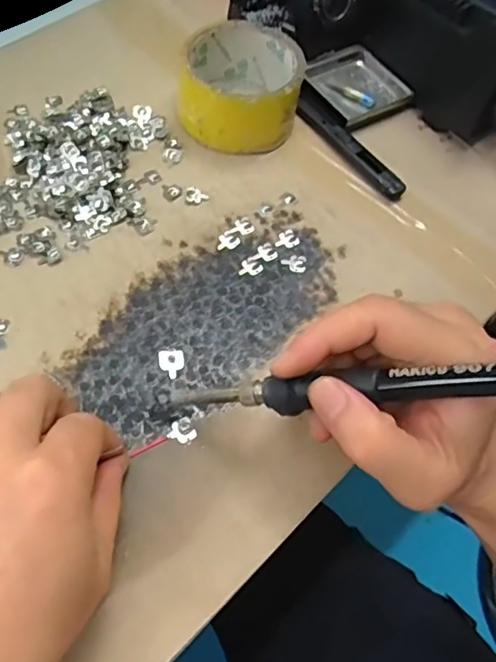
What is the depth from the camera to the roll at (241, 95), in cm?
40.3
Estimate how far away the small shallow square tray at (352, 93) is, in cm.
43.4
